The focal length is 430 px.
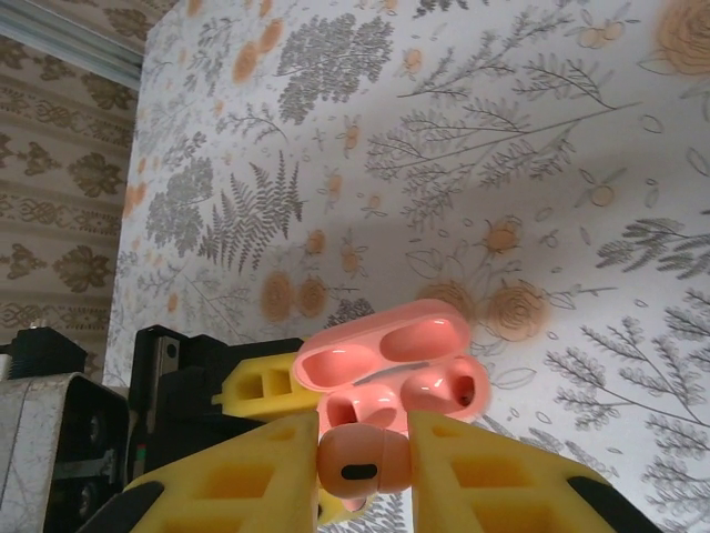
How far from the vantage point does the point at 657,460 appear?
0.538 ft

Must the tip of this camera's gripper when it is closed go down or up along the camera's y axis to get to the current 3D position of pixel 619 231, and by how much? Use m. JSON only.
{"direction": "up", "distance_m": 0.050}

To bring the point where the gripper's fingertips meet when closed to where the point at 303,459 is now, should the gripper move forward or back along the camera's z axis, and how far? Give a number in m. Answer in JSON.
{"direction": "back", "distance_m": 0.023}

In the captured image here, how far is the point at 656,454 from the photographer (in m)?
0.164

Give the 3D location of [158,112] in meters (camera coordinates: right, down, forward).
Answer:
(-0.256, -0.196, 0.550)

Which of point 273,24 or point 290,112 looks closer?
point 290,112

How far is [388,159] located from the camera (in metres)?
0.276

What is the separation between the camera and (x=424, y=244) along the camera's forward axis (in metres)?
0.250

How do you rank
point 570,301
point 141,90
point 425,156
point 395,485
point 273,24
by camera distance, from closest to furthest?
point 395,485, point 570,301, point 425,156, point 273,24, point 141,90

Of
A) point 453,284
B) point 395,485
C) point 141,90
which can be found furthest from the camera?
point 141,90

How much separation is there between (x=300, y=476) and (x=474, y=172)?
7.91 inches

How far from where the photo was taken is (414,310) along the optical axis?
141 mm

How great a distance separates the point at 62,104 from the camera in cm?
61.8

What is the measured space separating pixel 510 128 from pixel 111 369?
0.545 m

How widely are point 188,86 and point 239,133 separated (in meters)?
0.153

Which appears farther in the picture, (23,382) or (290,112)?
(290,112)

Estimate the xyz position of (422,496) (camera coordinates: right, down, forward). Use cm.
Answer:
(1.0, 3.7, 6.9)

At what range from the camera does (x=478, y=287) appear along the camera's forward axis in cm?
22.3

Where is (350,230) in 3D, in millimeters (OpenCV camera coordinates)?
(-6, -24, 291)

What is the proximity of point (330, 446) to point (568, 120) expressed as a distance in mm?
189

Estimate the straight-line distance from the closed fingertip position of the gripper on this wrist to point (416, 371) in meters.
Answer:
0.058

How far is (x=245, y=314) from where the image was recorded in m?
0.359

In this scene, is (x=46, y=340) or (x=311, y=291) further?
(x=311, y=291)

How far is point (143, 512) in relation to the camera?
57 mm

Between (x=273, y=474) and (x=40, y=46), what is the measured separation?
2.498ft

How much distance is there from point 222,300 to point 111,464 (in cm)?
26.7

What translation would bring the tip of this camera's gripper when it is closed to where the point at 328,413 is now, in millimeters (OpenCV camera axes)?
(-11, 16, 57)
